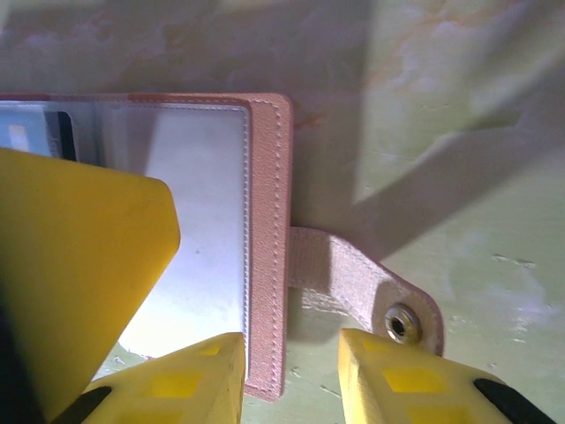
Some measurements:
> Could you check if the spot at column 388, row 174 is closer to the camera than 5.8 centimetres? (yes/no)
no
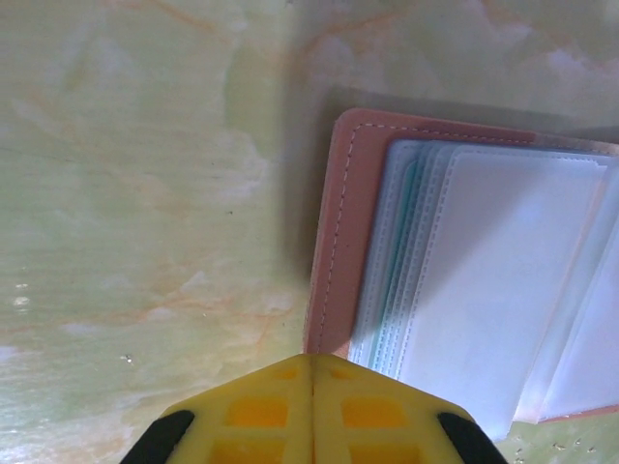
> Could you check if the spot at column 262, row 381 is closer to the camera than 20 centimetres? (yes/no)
yes
